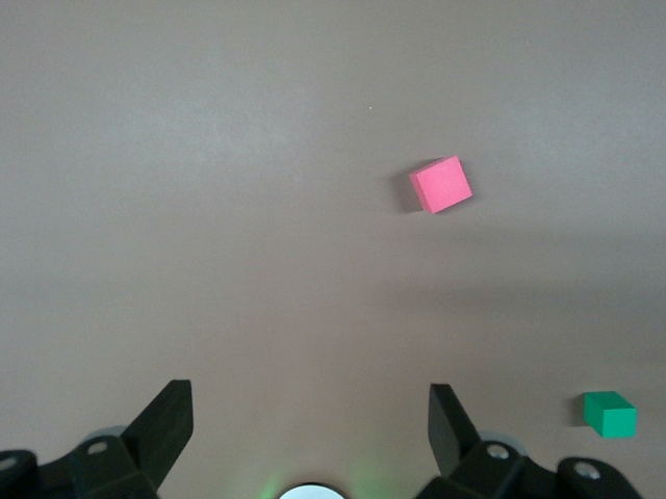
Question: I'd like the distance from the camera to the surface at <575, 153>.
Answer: 586 mm

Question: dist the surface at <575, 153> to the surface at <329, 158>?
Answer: 361 mm

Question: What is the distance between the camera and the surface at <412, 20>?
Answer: 556 mm

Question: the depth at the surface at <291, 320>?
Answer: 643 mm

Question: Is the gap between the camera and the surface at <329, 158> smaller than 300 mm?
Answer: no

